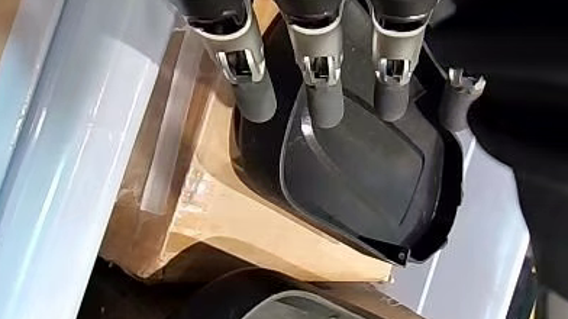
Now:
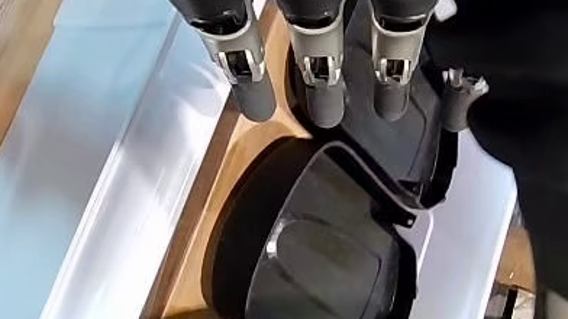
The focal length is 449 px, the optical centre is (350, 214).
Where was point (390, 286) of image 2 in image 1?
[434, 189]
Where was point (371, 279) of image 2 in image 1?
[413, 178]
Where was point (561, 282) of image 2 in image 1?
on the gripper
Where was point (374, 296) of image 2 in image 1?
[417, 197]
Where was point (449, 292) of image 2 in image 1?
[498, 199]
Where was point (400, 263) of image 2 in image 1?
[445, 164]
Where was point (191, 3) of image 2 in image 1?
on the gripper
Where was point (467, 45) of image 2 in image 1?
on the gripper
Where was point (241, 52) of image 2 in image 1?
on the gripper
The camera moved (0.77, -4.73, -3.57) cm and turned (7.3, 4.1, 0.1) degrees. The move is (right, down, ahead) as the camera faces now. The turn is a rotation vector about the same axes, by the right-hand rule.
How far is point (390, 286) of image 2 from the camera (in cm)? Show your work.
Match in image 1: (434, 189)
Lens distortion: small
Corrected for the turn = (434, 189) rotated by (-7.3, -4.1, -0.1) degrees = (401, 246)
Parallax in y = 246 - 286 = -40 px
Pixels from centre = 246 - 214 = 32 px
Depth = (focal length * move down - pixels from centre * move ahead) / parallax = (449 * (-4.73) - 32 * (-3.57)) / (-40) = (-2123.77 - (-114.24)) / (-40) = -2009.53 / (-40) = 50.2 cm
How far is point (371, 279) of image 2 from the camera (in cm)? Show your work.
Match in image 1: (413, 178)
Lens distortion: small
Corrected for the turn = (413, 178) rotated by (-7.3, -4.1, -0.1) degrees = (380, 235)
Parallax in y = 235 - 279 = -44 px
Pixels from centre = 235 - 214 = 21 px
Depth = (focal length * move down - pixels from centre * move ahead) / parallax = (449 * (-4.73) - 21 * (-3.57)) / (-44) = (-2123.77 - (-74.97)) / (-44) = -2048.8 / (-44) = 46.6 cm
